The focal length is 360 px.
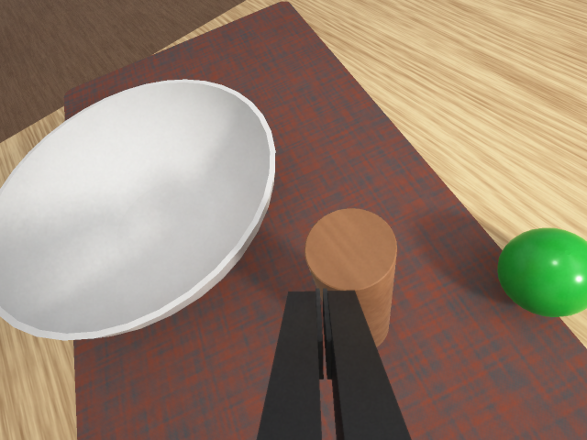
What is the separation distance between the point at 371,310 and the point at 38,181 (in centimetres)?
23.0

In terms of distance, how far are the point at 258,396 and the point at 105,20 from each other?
2369 mm

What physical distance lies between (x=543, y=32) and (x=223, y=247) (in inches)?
11.30

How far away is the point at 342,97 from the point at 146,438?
0.248 m

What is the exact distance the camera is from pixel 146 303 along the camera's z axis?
199 millimetres

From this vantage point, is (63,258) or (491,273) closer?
(491,273)

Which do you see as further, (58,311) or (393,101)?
(393,101)

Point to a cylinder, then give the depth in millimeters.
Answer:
[356,261], 106 millimeters

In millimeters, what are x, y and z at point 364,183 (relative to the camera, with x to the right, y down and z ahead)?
(46, -23, 227)

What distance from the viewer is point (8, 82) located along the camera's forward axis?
1824 millimetres

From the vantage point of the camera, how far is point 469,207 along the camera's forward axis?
0.672 ft

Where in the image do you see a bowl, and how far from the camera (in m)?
(127, 211), 0.250 m

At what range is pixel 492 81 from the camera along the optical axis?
0.826ft

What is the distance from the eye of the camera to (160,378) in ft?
0.621

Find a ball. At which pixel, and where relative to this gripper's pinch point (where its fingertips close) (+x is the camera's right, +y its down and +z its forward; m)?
(551, 272), offset (0.097, 0.000, 0.051)

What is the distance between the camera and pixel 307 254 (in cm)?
11.1

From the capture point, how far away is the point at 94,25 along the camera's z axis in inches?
77.38

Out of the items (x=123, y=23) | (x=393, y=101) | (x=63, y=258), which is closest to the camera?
(x=63, y=258)

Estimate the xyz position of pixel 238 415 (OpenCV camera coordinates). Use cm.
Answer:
(-2.6, 9.5, 17.2)

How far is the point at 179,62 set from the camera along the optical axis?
0.340 m
